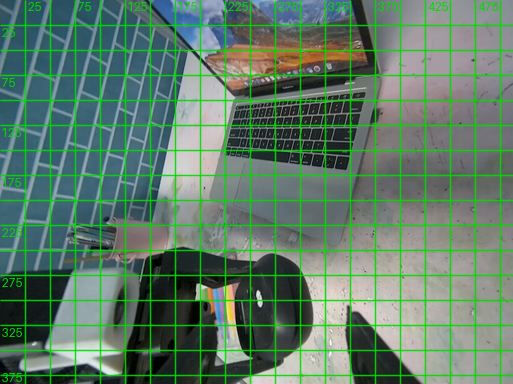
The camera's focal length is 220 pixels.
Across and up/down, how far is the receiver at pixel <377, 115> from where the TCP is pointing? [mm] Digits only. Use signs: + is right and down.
129, -53
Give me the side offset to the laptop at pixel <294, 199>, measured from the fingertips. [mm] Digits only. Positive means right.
25
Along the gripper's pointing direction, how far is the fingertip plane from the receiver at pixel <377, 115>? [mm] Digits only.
235
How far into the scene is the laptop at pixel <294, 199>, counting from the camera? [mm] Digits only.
333
